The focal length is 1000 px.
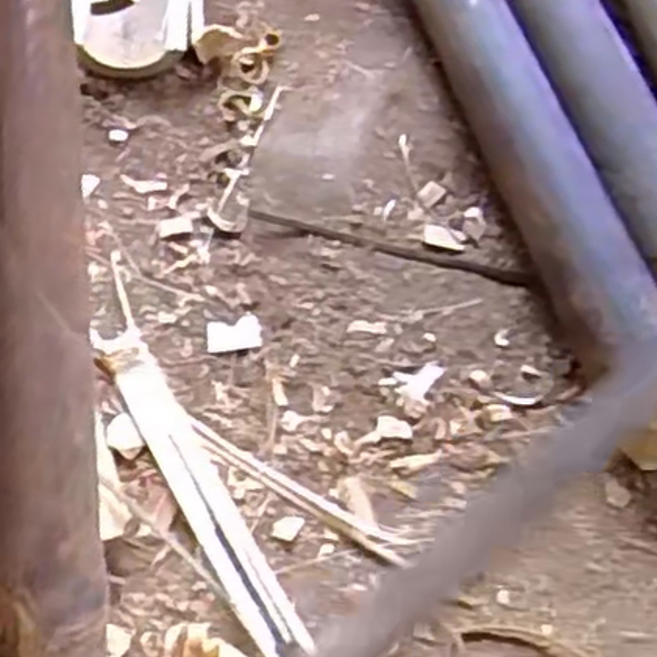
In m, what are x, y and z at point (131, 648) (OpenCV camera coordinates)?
(-0.090, 0.146, 0.462)

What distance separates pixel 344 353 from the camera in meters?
0.536

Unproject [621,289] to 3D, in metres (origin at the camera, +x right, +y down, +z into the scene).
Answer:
(0.151, -0.020, 0.521)

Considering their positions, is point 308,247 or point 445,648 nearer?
point 445,648

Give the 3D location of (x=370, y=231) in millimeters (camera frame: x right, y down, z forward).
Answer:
(23, -54, 562)

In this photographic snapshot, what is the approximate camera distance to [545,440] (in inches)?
20.69

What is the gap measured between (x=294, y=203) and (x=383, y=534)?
188mm

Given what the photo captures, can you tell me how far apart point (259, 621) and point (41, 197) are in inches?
10.29

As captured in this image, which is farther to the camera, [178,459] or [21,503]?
[178,459]

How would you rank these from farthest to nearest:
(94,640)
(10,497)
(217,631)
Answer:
(217,631) > (94,640) > (10,497)

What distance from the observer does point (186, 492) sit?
49.7 centimetres

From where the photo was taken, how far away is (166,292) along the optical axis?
1.799 ft

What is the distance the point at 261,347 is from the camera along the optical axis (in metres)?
0.535

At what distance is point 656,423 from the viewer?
1.588ft

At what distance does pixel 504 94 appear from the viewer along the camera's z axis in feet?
1.890

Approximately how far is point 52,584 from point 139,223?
0.925 ft

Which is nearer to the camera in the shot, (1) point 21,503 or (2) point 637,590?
(1) point 21,503

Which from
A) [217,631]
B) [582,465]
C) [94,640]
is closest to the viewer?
[94,640]

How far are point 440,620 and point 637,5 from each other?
0.386 meters

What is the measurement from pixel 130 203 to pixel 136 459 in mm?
157

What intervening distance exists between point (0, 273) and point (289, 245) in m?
0.283

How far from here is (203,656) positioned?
46.2 cm

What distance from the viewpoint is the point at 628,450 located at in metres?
0.498
